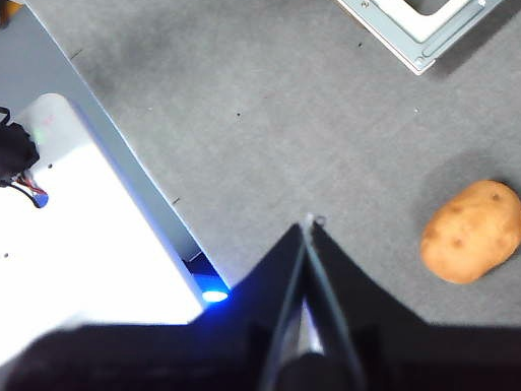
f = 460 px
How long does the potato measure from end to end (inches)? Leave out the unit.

3.6

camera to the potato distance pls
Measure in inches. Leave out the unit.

13.7

